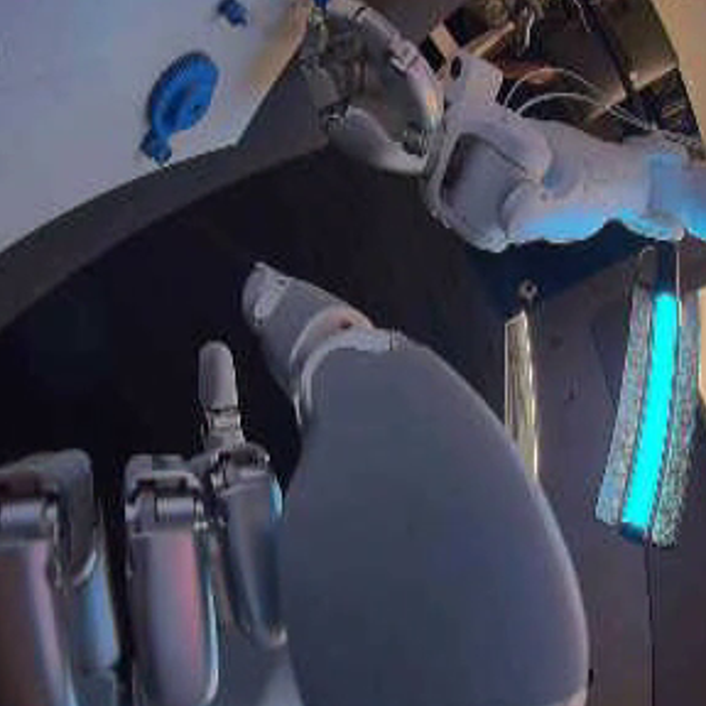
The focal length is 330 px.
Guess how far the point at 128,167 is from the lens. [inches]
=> That's 8.7 inches.
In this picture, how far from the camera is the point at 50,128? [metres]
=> The depth is 0.122 metres.
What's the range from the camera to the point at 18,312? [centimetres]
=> Estimated at 20.1 centimetres.
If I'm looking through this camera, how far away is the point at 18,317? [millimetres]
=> 203 millimetres.
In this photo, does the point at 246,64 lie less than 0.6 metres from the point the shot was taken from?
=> Yes
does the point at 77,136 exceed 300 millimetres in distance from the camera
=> No
